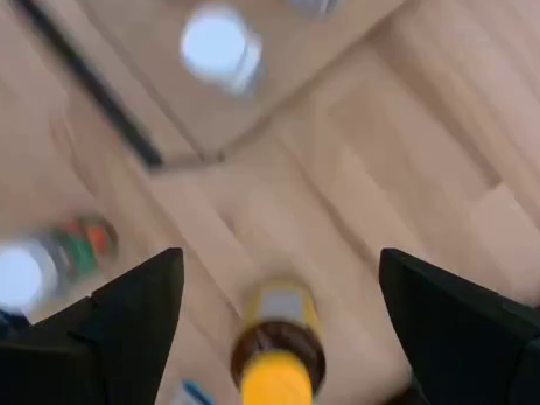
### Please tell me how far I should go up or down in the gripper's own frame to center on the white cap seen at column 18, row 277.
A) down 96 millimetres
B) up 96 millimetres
A

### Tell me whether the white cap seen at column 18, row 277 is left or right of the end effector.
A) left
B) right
A

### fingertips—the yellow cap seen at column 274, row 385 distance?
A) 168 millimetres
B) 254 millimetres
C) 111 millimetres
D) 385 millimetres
A

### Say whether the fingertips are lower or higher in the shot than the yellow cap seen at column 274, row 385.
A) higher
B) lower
A

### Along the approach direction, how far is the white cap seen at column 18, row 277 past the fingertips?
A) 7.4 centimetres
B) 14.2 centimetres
B

